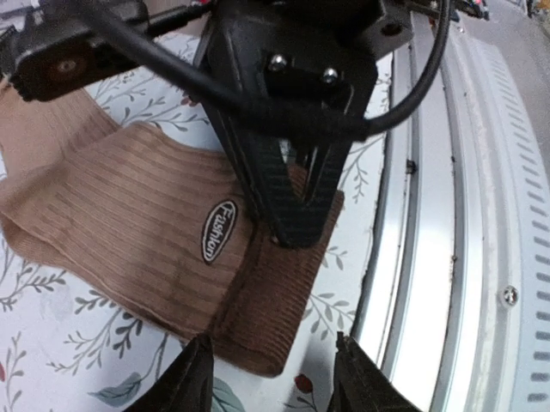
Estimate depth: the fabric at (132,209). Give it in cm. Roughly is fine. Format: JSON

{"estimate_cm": 13}

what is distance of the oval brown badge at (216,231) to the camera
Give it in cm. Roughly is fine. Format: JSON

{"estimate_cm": 12}

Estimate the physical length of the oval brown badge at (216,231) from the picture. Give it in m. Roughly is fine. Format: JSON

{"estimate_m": 0.03}

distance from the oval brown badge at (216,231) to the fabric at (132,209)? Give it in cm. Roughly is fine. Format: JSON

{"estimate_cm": 4}

